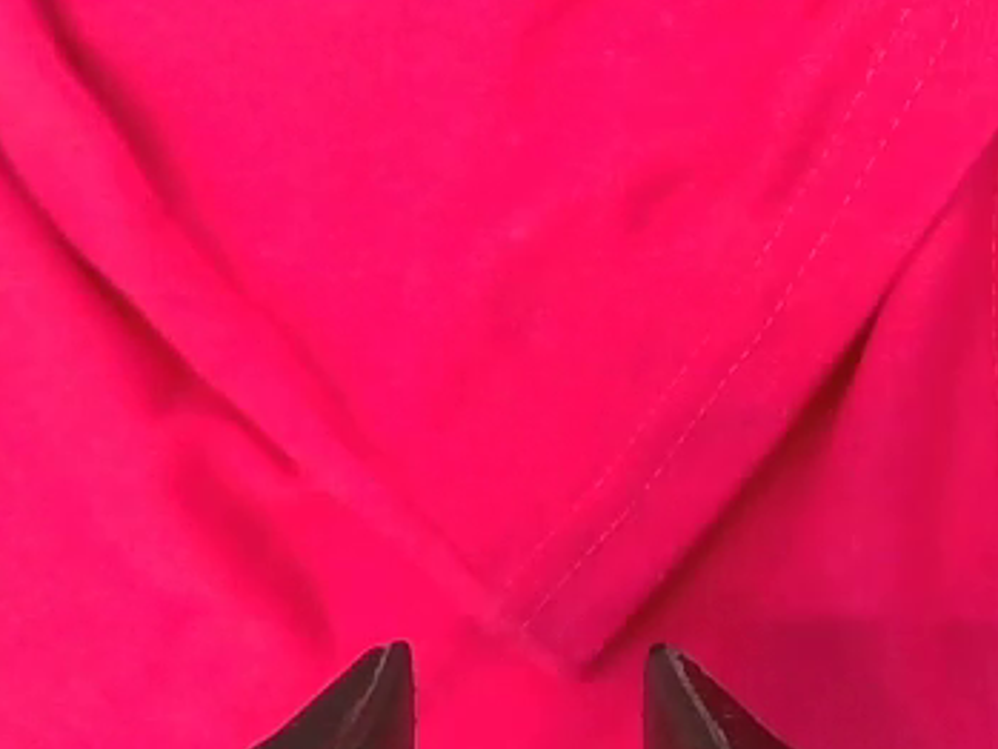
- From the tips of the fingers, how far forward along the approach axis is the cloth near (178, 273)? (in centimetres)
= 9.2
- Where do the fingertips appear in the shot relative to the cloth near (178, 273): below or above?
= below
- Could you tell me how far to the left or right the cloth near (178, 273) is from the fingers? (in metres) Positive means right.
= -0.066
